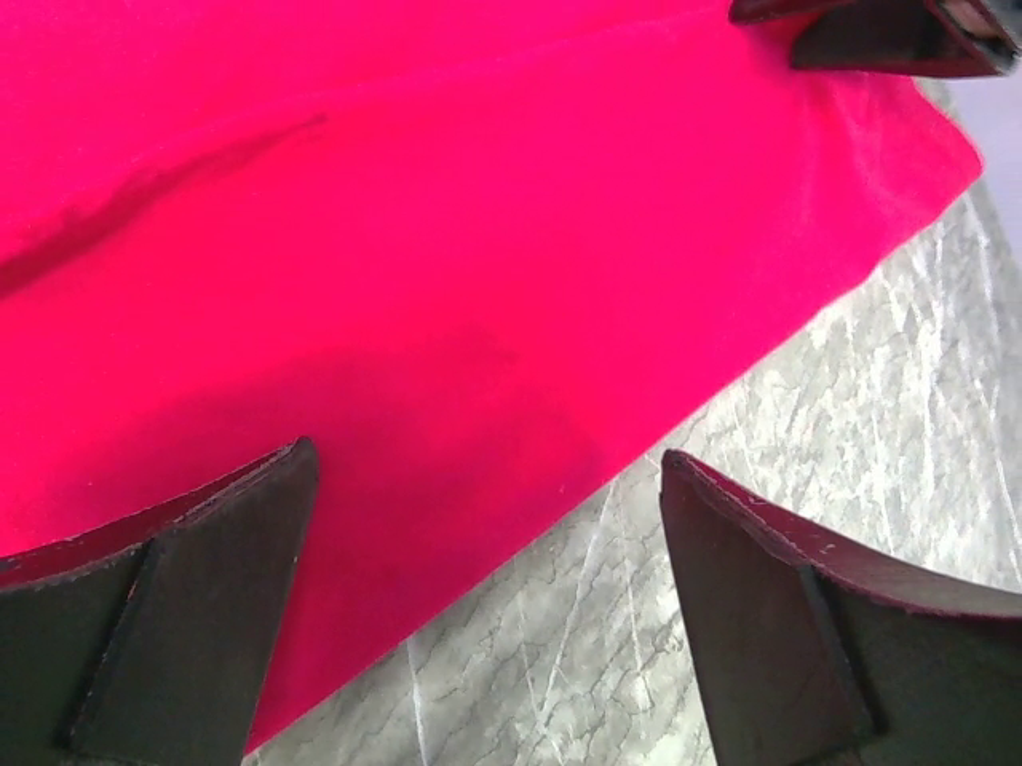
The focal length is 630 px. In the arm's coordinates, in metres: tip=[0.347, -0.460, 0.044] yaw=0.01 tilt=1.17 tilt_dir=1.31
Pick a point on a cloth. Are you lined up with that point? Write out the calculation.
Cloth: at (467, 243)
Spot straight below the gripper: (441, 467)
Offset right in the picture ≈ 0.003 m
Offset up in the picture ≈ 0.064 m
Picture right, in the arm's axes = (cos(yaw), sin(yaw)) = (cos(0.01), sin(0.01)) = (1.000, 0.010)
Picture up, in the arm's axes = (-sin(yaw), cos(yaw)) = (-0.010, 1.000)
Move = offset right × picture right + offset up × picture up = 0.003 × (1.000, 0.010) + 0.064 × (-0.010, 1.000) = (0.002, 0.064) m
Target = tip + move = (0.347, -0.460) + (0.002, 0.064) = (0.349, -0.396) m
Distance to move = √(0.002² + 0.064²) = 0.064 m
Lined up (within 0.02 m)? 0.064 ≥ 0.02, so no
